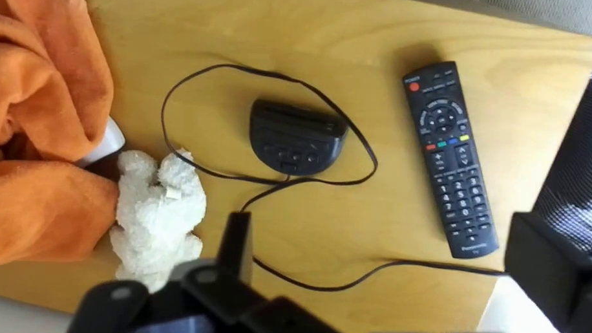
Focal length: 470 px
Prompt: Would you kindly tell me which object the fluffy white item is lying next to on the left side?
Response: The orange cloth.

Prompt: Is the spot at pixel (493, 44) less than 0.6 m away from where the picture was taken? Reply YES or NO.
Response: YES

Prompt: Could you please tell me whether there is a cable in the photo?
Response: Yes, there is.

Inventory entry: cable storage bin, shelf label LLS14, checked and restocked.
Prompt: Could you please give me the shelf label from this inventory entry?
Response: LLS14

Prompt: i need the depth for the spot at pixel (380, 286)
I need it in m. Answer in a sentence.
Response: Looking through the camera, the spot at pixel (380, 286) is about 0.565 m away.

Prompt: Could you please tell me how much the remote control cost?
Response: I'm afraid the photo can't tell me what the remote control cost.

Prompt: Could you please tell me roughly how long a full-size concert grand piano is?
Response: A full-size concert grand piano is roughly 2.7 metres (about 9 feet) long.

Prompt: farther from camera: the spot at pixel (101, 247) or the long black remote near (450, 160)? Answer in a sentence.
Response: Between the spot at pixel (101, 247) and the long black remote near (450, 160), the object deeper in the scene is the spot at pixel (101, 247).

